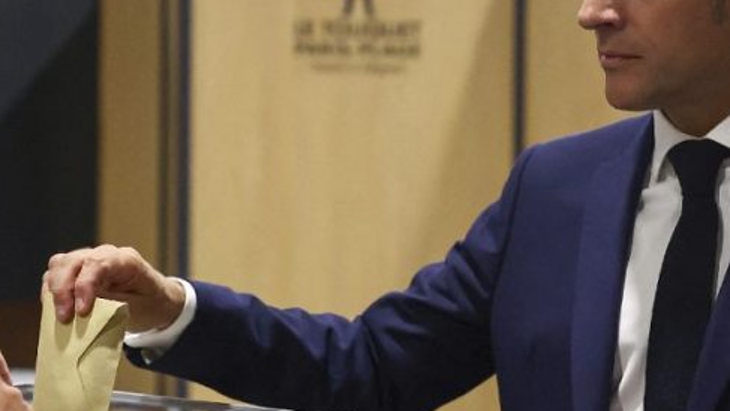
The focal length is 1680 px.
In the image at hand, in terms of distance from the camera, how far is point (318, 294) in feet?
15.5

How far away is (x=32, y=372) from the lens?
7.09ft

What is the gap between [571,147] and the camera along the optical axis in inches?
87.0

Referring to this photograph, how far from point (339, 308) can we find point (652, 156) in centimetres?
265

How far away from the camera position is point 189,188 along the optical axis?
464 cm

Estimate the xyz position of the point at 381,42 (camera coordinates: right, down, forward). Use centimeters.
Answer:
(5, -46, 470)

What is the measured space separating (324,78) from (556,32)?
66 cm

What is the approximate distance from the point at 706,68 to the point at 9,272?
140 inches

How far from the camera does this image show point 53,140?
5206mm

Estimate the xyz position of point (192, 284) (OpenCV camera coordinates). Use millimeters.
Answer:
(-222, 101, 2165)

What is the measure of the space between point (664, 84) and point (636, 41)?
0.06 metres

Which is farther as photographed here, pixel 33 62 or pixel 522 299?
pixel 33 62

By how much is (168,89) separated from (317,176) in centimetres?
64

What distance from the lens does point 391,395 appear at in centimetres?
224

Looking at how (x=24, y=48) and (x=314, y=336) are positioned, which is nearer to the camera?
(x=314, y=336)

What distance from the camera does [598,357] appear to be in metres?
1.99

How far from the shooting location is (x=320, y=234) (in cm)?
471

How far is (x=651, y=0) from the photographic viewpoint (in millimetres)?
2026

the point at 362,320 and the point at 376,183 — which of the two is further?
the point at 376,183

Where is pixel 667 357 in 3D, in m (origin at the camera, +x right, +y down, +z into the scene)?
(0.35, 0.18, 1.97)

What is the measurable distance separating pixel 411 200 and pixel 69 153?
3.85 feet
